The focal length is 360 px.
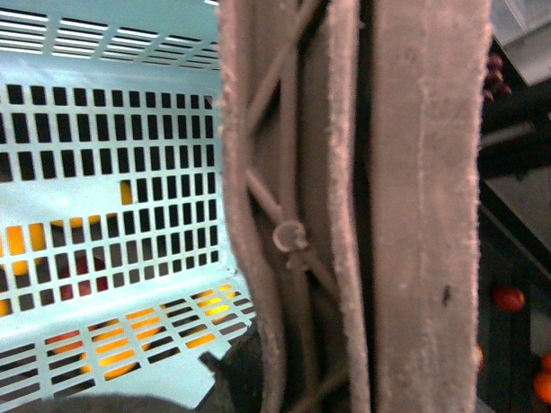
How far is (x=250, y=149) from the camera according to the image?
0.083 metres

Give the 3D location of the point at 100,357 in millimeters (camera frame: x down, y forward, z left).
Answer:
(114, 267, 131)

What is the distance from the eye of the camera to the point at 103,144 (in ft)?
0.946

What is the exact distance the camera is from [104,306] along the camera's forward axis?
0.312m

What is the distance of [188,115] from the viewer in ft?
1.060

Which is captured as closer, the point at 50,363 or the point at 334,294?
the point at 334,294

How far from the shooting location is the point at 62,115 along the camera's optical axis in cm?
27.0

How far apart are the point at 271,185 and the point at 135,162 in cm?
25.6

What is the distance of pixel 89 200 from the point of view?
292 mm

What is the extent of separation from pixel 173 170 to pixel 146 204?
3.9cm

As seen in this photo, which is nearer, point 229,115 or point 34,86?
point 229,115

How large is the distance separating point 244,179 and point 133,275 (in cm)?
28.7

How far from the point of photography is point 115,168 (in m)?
0.274

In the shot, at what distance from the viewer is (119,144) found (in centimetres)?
29.5

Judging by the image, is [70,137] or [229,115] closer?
[229,115]

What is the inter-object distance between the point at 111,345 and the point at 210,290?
0.106 metres

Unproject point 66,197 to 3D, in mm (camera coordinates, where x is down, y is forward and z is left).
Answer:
(-7, 283, 164)

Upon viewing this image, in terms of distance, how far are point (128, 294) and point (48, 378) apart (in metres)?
0.090

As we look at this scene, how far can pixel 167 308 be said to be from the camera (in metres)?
0.308

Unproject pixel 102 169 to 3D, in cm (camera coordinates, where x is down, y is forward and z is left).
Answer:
(-3.1, 29.9, 14.3)

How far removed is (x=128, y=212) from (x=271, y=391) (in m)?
0.274
